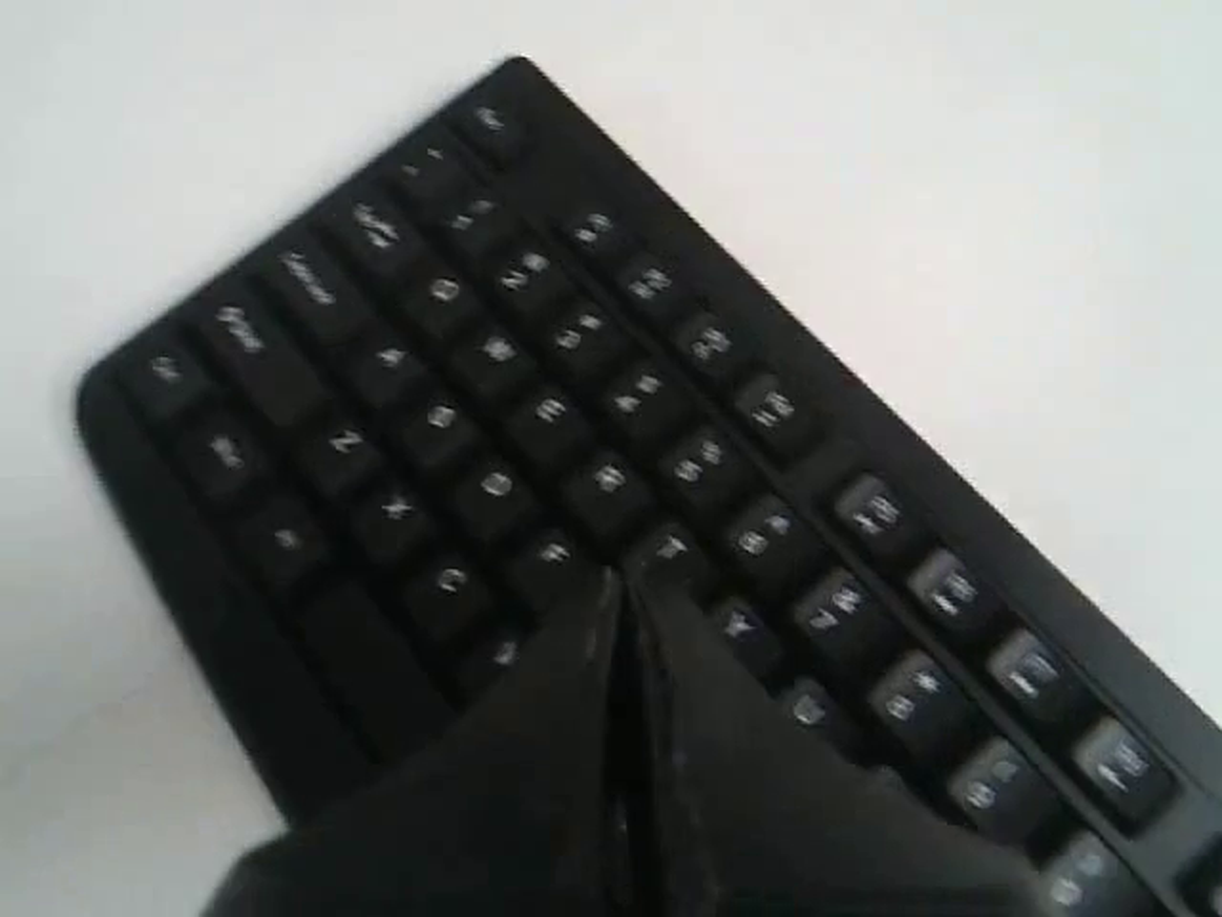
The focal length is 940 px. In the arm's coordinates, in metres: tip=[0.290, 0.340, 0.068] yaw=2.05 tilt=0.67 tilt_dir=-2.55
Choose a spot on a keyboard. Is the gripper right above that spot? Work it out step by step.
Keyboard: pixel (489, 381)
Going straight down, the gripper lands at: (642, 699)
Error right in the picture: about -0.033 m
Error up in the picture: about 0.065 m
Picture right, in the arm's axes = (cos(yaw), sin(yaw)) = (cos(2.05), sin(2.05)) = (-0.461, 0.887)
Picture up, in the arm's axes = (-sin(yaw), cos(yaw)) = (-0.887, -0.461)
Move = error right * picture right + error up * picture up = -0.033 * (-0.461, 0.887) + 0.065 * (-0.887, -0.461) = (-0.042, -0.059) m
New position = tip + move = (0.290, 0.340) + (-0.042, -0.059) = (0.248, 0.281) m
Distance to move = sqrt((-0.042)^2 + (-0.059)^2) = 0.072 m
Lined up (within 0.02 m)? 0.072 >= 0.02, so no
